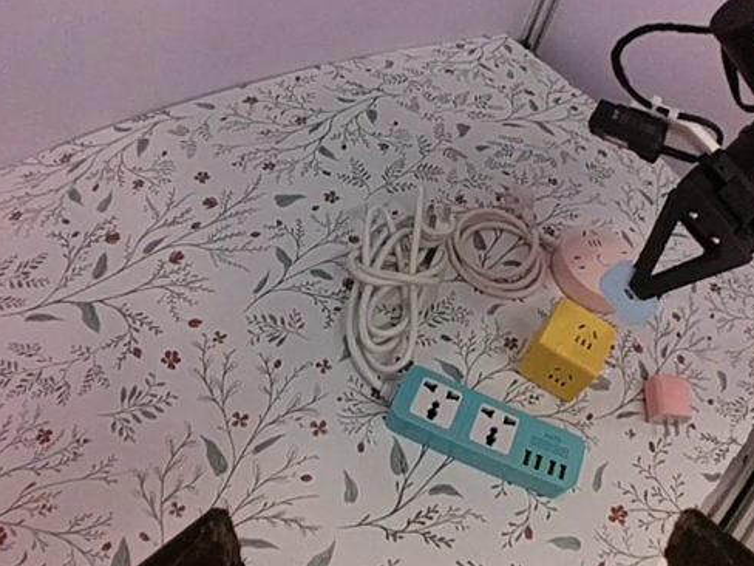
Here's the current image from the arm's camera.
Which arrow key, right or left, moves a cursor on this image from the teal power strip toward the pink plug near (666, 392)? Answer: right
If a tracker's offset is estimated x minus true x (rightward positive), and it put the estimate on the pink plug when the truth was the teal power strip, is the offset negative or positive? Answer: positive
